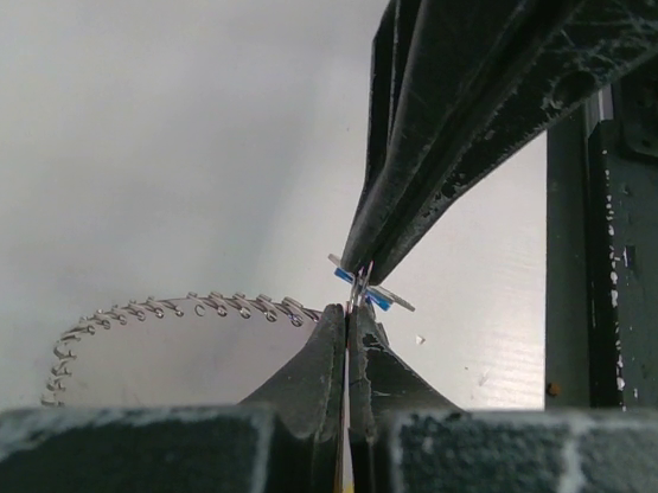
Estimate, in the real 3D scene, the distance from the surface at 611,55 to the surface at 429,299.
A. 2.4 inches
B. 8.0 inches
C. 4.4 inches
B
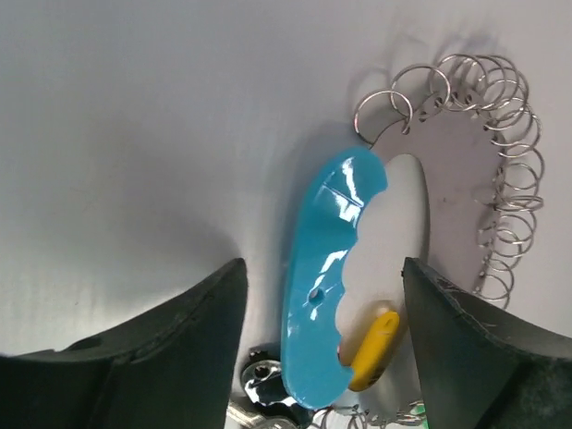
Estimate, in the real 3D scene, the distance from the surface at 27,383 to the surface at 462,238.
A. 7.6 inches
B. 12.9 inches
A
